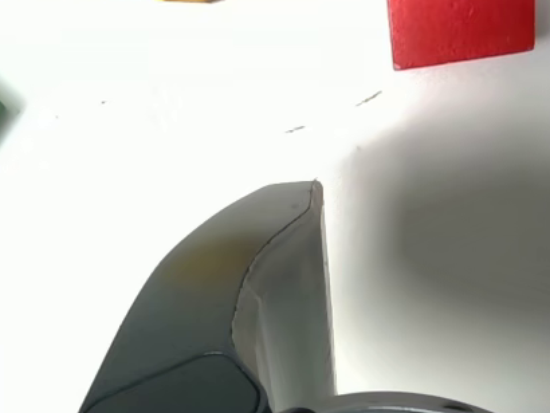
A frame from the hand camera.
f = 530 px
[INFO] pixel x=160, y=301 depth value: 9 centimetres
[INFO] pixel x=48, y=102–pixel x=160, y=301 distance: 17 centimetres
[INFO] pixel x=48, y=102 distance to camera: 23 centimetres
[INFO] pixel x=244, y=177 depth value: 22 centimetres
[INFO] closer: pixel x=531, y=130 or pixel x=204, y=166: Pixel x=531, y=130
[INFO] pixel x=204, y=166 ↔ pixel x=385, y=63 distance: 8 centimetres
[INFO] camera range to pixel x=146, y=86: 21 centimetres
